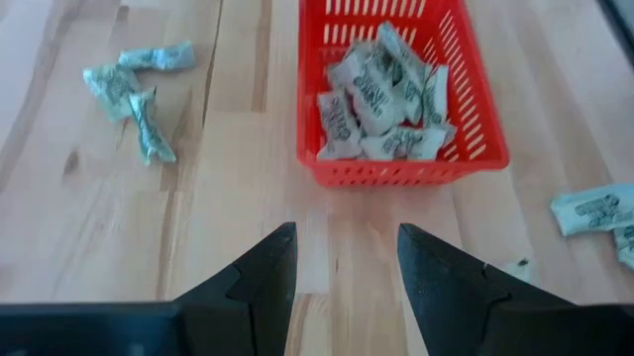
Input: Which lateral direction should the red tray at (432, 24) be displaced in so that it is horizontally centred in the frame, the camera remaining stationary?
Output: Left
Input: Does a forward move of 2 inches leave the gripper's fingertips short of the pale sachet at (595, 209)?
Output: Yep
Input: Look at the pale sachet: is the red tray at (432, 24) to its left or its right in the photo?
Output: Left
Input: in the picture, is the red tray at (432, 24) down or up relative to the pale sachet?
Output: Up
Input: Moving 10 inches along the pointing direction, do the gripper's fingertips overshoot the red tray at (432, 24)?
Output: Yep
